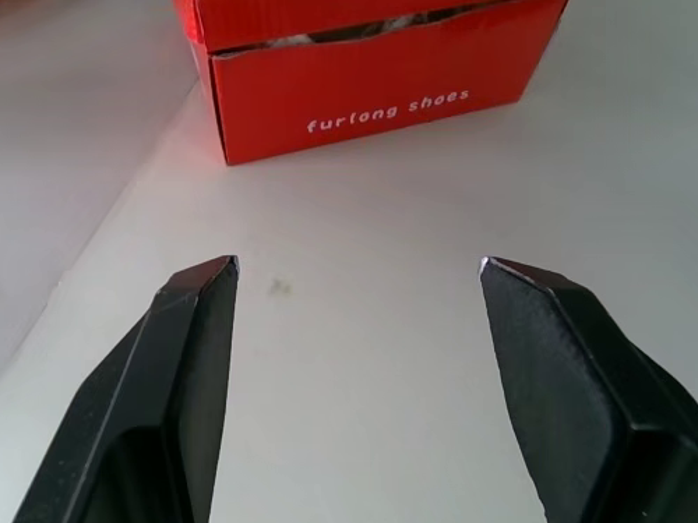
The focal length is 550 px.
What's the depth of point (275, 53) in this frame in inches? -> ~9.7 inches
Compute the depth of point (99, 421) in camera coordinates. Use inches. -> ~2.4 inches
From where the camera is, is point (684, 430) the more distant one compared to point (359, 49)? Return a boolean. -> false
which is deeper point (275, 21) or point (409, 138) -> point (409, 138)
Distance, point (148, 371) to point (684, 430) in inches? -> ~2.4 inches
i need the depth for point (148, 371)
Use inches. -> ~2.5 inches
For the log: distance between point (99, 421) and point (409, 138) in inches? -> ~10.7 inches
